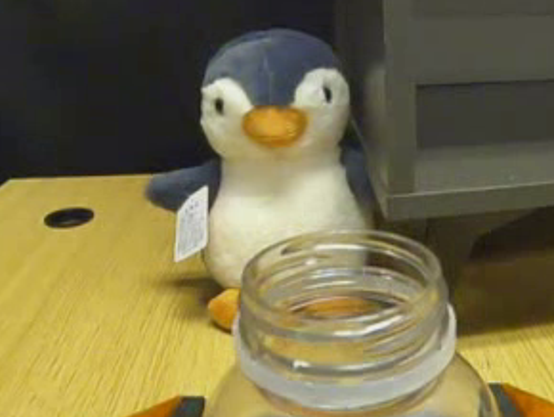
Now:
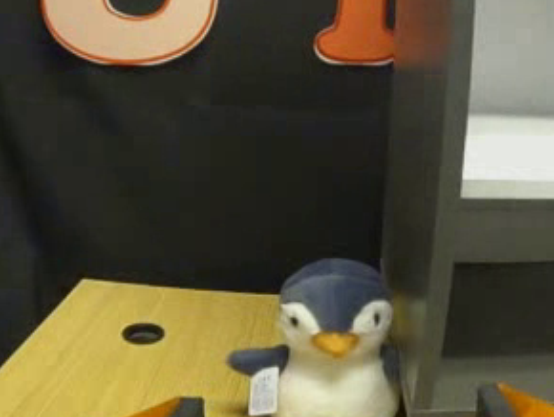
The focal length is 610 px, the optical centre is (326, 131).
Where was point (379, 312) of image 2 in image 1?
[329, 84]
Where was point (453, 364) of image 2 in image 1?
[433, 153]
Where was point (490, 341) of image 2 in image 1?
[473, 137]
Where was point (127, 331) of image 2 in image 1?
[49, 218]
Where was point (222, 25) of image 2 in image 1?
out of view
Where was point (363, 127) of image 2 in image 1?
out of view
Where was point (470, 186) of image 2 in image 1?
out of view
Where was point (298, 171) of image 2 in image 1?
[237, 25]
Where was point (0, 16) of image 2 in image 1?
out of view
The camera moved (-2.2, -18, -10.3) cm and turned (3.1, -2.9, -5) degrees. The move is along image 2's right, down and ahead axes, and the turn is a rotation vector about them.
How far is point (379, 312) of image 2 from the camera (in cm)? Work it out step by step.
Same point in image 1: (329, 84)
Lens distortion: too large to triangulate
Depth ≈ 48.5 cm
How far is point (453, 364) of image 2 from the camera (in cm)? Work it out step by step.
Same point in image 1: (433, 153)
Lens distortion: too large to triangulate
Depth ≈ 47.2 cm
